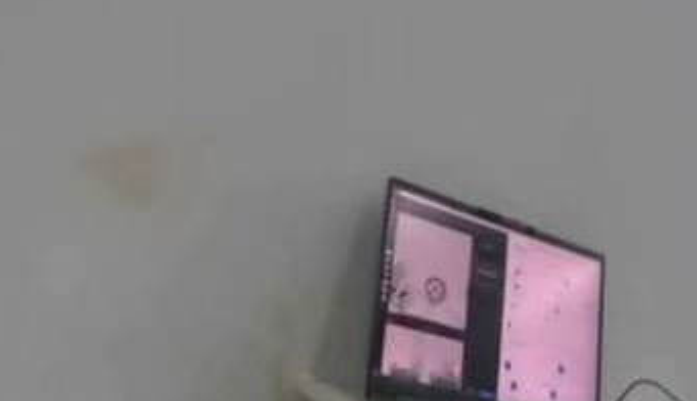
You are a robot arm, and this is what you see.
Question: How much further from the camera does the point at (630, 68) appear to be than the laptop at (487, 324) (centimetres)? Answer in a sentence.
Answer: Seen from the camera, the point at (630, 68) lies further off than the laptop at (487, 324) by about 17.1 cm.

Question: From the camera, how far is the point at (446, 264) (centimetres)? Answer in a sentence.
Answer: From the viewpoint of this photo, the point at (446, 264) is 79.5 cm away.

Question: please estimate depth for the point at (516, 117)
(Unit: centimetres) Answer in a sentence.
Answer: From the viewpoint of this photo, the point at (516, 117) is 89.7 cm away.

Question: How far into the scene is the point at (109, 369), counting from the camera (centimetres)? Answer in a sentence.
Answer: Seen from the camera, the point at (109, 369) lies at a depth of 66.8 cm.

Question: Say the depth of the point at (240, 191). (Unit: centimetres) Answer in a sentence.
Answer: Relative to the camera, the point at (240, 191) sits at a depth of 73.5 cm.

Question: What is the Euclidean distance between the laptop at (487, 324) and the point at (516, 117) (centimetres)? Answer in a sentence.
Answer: The laptop at (487, 324) and the point at (516, 117) sit about 27.1 cm from each other.

